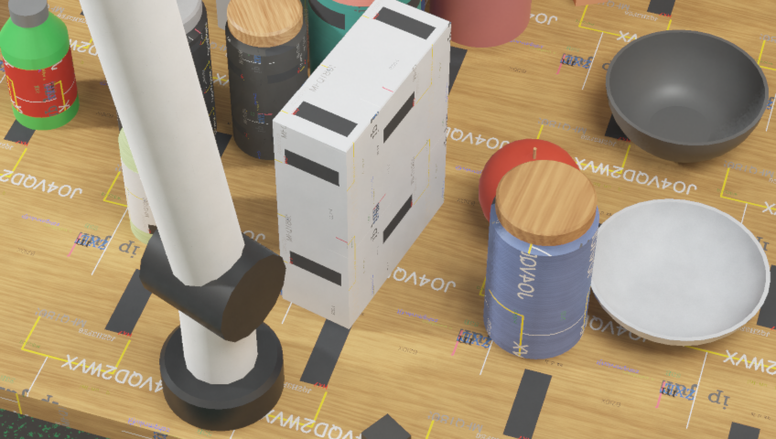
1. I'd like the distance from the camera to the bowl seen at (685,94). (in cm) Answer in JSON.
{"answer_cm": 163}
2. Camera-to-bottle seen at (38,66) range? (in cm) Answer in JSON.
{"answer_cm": 155}
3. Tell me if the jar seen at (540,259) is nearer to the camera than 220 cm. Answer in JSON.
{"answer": true}
